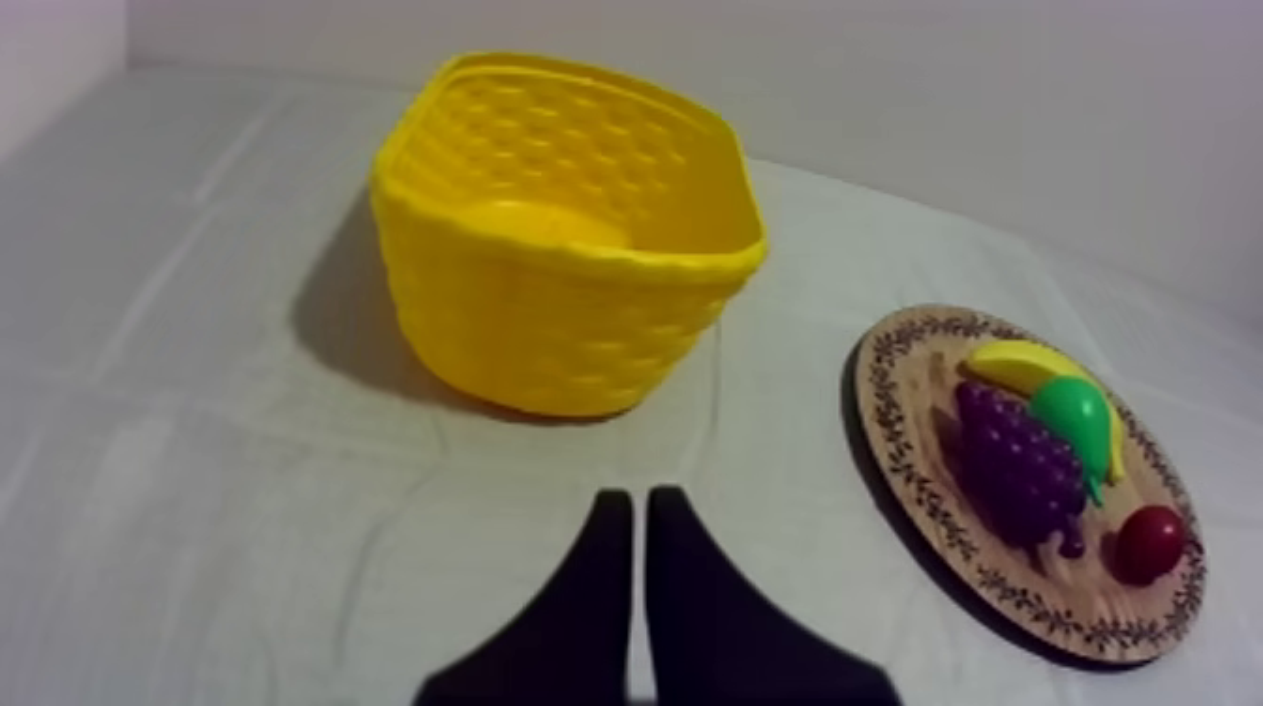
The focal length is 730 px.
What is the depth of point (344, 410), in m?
0.346
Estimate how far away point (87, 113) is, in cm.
48.8
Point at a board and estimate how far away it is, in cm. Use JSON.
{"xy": [1115, 624], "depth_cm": 35.0}
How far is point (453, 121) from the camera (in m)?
0.441
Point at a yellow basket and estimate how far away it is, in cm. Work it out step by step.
Position in the image: (519, 295)
Edges: (372, 176), (731, 296)
Size in the image = √((731 − 372)² + (296 − 176)²) = 379 px
Actual size ≈ 17.0 cm
Distance = focal length × actual size ÷ size in the image = 730 × 17.0 ÷ 379 = 32.7 cm
